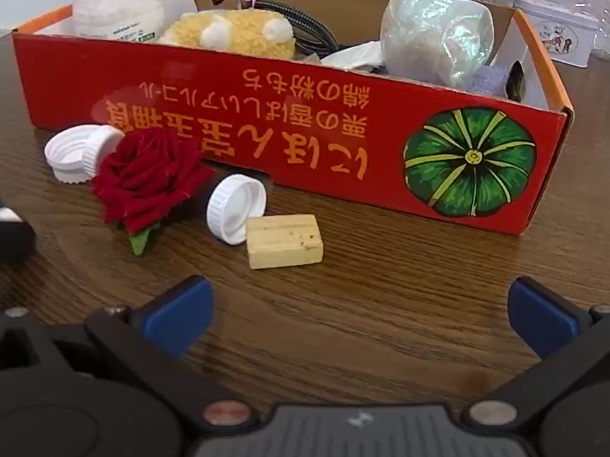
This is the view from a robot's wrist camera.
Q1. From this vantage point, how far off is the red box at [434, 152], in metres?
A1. 0.20 m

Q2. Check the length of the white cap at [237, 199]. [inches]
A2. 1 in

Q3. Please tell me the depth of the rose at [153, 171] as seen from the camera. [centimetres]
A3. 18 cm

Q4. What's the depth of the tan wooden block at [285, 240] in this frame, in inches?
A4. 7 in

